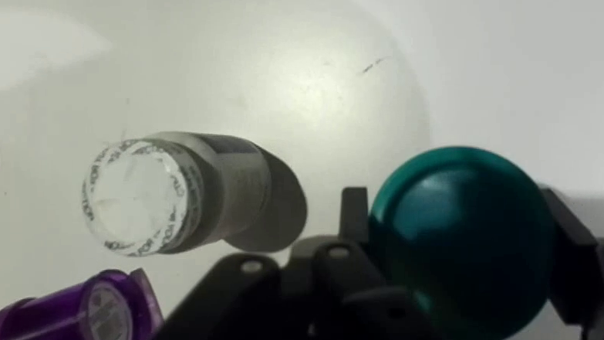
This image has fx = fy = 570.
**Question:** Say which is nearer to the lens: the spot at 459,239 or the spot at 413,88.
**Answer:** The spot at 459,239

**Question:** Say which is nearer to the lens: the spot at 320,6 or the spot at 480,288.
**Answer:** The spot at 480,288

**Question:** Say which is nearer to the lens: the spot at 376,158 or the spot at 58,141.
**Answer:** The spot at 376,158

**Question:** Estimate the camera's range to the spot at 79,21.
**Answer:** 30.0 cm

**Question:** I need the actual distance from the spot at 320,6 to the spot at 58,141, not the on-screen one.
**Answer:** 15.2 cm

